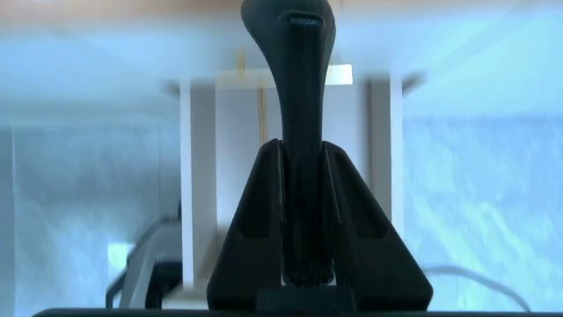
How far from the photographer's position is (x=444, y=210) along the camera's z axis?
0.93m

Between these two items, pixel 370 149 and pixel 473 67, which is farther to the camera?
pixel 370 149

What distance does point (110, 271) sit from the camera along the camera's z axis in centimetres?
109.2

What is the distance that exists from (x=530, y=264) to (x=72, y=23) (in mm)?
1287

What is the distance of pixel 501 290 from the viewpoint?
93.0 cm

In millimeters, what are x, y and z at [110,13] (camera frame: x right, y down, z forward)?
(-137, -116, 230)

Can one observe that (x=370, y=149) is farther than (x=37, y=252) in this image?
No

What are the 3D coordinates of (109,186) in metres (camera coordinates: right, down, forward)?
(-0.642, 0.109, 1.076)

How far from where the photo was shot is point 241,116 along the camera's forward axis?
612 millimetres

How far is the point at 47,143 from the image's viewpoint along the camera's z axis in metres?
1.08

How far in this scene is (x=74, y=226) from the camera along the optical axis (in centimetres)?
109.3

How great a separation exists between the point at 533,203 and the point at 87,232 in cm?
157.0

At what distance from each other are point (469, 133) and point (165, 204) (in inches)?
42.49

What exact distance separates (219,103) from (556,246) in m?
1.14

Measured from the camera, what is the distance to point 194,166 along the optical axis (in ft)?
1.63

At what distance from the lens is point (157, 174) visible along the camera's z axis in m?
1.06

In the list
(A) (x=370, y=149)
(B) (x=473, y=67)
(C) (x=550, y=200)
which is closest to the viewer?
(B) (x=473, y=67)

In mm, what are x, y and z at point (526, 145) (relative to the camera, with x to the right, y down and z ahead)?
(791, -37, 906)

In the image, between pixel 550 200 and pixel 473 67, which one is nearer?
pixel 473 67

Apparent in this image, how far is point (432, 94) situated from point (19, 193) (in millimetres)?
1431

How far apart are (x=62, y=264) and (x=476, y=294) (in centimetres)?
151.1

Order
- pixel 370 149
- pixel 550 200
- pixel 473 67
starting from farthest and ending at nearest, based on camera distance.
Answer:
1. pixel 550 200
2. pixel 370 149
3. pixel 473 67

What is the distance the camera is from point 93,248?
3.585ft
